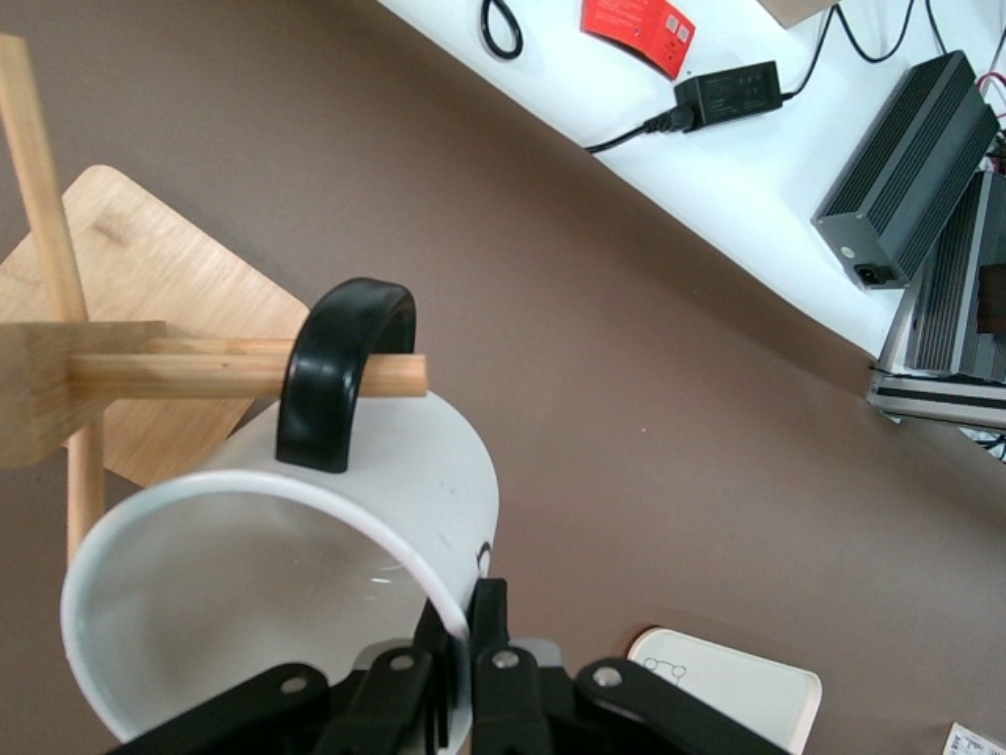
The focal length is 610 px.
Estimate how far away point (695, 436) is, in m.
0.610
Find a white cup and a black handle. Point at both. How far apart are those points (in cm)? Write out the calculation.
White cup: pixel (249, 565), depth ~ 18.5 cm
Black handle: pixel (365, 318), depth ~ 13.4 cm
Difference across the image ~ 8.5 cm
Depth difference = 18.5 - 13.4 = 5.1 cm
Distance = sqrt(difference across the image**2 + depth difference**2) = sqrt(8.5**2 + 5.1**2) = 9.9 cm
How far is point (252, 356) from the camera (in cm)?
13.4
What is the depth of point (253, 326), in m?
0.419
